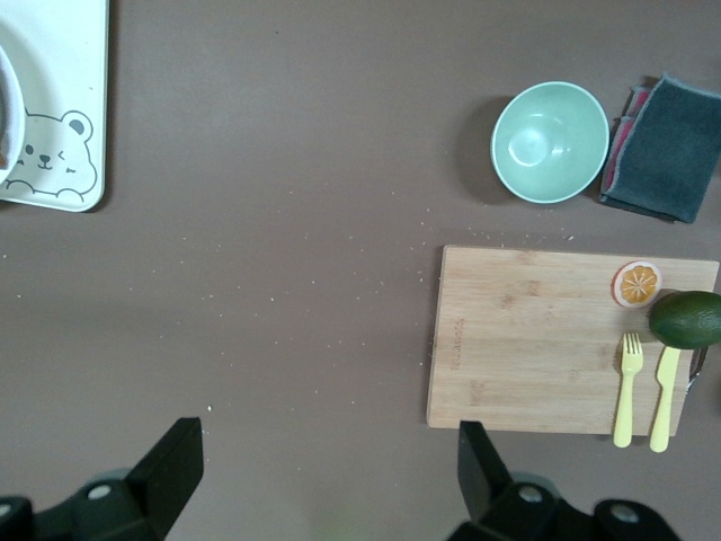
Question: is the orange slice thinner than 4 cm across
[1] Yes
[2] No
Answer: [2] No

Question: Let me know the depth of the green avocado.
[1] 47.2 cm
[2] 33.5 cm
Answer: [1] 47.2 cm

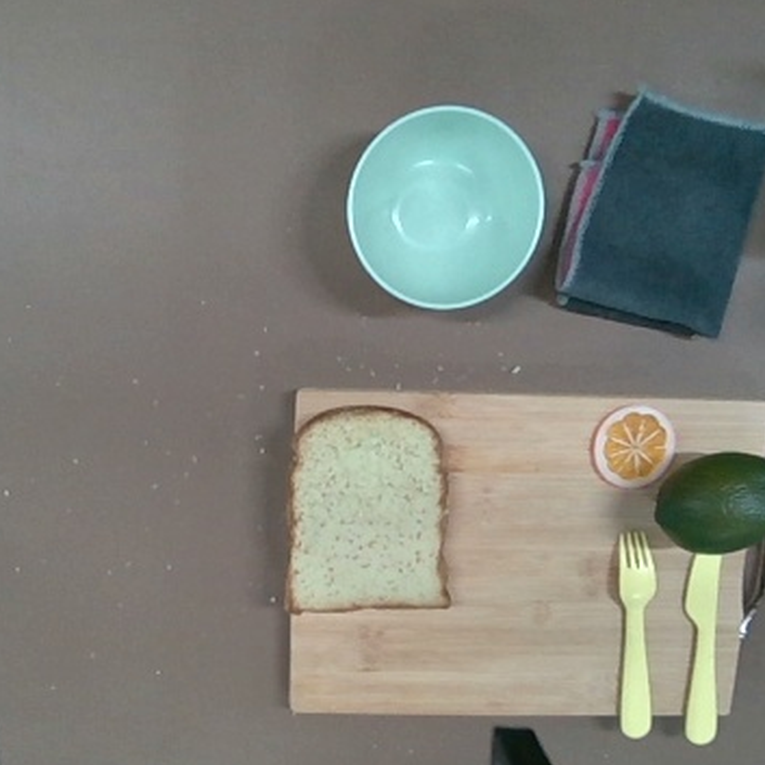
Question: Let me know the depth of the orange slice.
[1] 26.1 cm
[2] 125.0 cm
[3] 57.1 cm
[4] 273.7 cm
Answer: [3] 57.1 cm

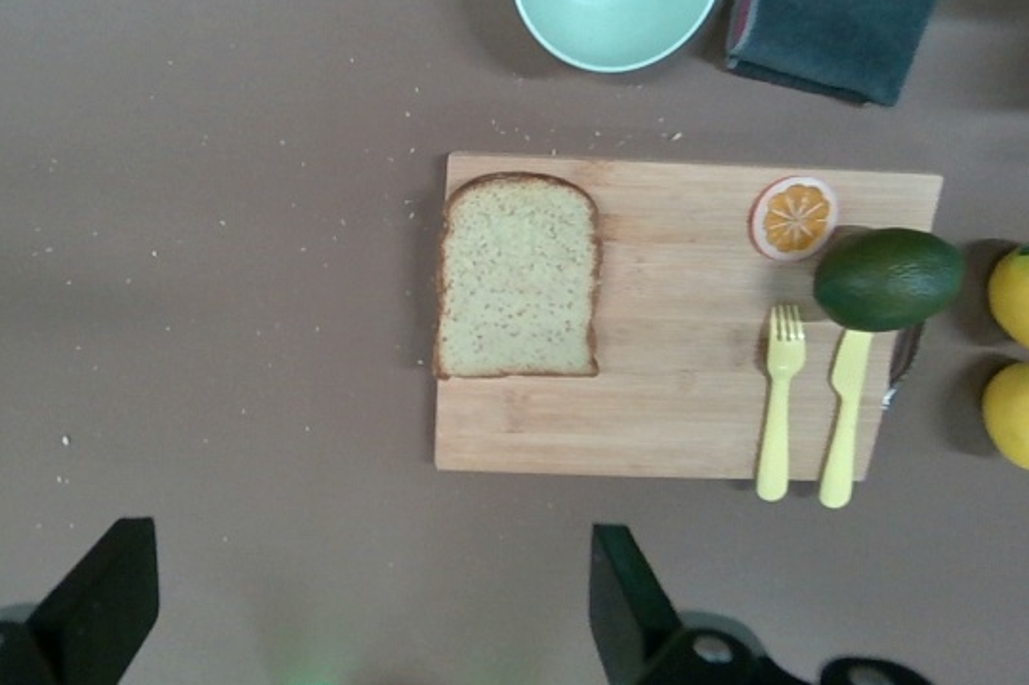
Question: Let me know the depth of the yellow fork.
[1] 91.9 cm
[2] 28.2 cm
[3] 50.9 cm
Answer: [3] 50.9 cm

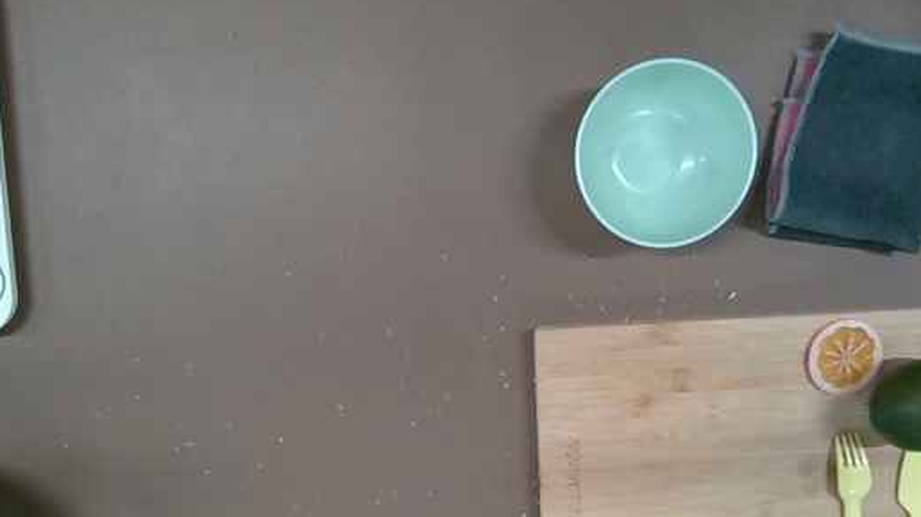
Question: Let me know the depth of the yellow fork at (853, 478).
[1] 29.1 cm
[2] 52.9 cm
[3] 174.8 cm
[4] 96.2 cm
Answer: [2] 52.9 cm

